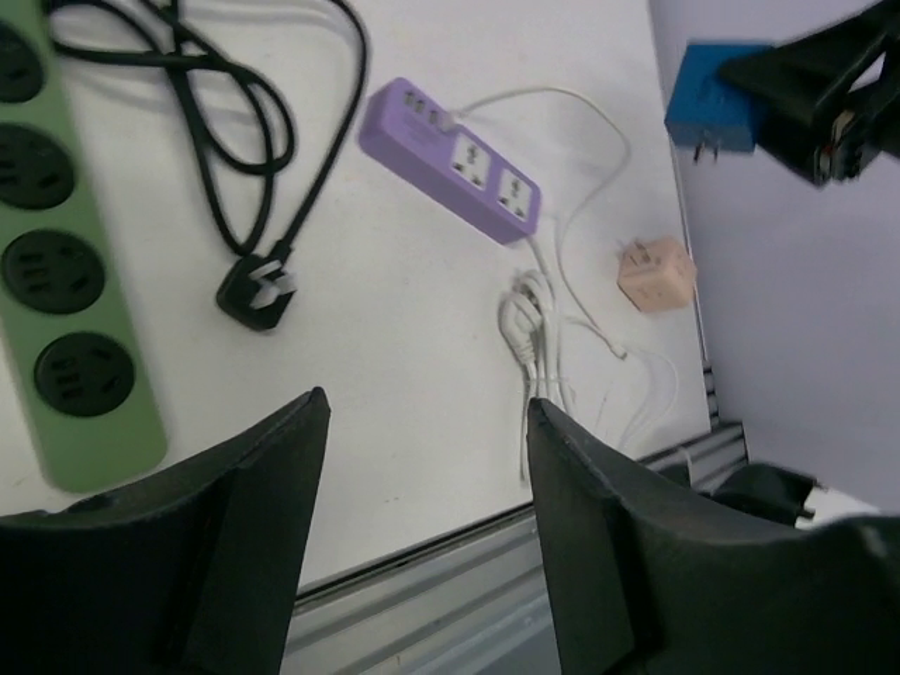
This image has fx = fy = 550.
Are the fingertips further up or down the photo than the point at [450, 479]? up
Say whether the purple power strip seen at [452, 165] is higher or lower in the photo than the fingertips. higher
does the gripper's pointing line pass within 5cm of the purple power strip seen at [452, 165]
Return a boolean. false
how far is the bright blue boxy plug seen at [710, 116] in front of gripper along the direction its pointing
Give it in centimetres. about 28.4cm
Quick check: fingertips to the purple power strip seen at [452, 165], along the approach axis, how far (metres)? about 0.266m
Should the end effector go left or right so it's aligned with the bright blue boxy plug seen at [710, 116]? right
